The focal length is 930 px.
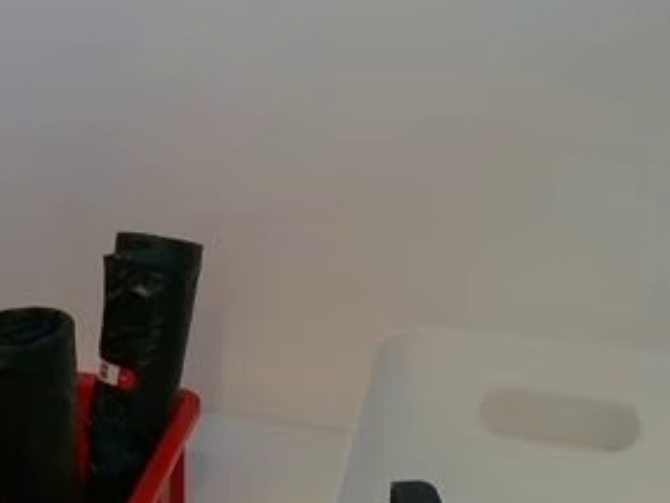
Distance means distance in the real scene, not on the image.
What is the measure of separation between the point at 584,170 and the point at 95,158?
0.950 feet

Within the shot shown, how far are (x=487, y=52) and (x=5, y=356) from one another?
0.306 metres

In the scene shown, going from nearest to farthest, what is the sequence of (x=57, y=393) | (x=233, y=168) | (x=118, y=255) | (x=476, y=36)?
(x=57, y=393) → (x=118, y=255) → (x=476, y=36) → (x=233, y=168)

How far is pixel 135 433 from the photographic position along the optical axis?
0.475 meters

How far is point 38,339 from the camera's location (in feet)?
1.221

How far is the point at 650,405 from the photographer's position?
0.501 m

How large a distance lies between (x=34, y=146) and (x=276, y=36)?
0.176 m

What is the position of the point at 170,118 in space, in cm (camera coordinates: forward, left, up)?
(55.8, 10.1, 8.1)

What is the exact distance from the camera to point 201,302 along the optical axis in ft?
1.984

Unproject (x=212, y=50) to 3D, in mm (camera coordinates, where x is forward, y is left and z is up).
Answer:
(538, 72, 118)

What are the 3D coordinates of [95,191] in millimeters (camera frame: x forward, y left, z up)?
(584, 155, 39)

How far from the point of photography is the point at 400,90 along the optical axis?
0.533 m

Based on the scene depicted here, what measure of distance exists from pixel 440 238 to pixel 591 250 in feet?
0.271

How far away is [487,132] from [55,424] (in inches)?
11.39

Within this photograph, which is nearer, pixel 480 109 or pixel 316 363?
pixel 480 109

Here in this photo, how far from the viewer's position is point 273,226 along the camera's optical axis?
0.577m

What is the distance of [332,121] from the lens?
1.789 feet

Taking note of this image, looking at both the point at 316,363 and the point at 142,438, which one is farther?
the point at 316,363

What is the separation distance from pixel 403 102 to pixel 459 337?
0.443 ft

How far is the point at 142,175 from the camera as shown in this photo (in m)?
0.575

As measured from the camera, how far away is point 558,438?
0.522m

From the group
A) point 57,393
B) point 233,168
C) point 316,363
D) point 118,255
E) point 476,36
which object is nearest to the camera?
point 57,393

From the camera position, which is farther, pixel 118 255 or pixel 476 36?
pixel 476 36
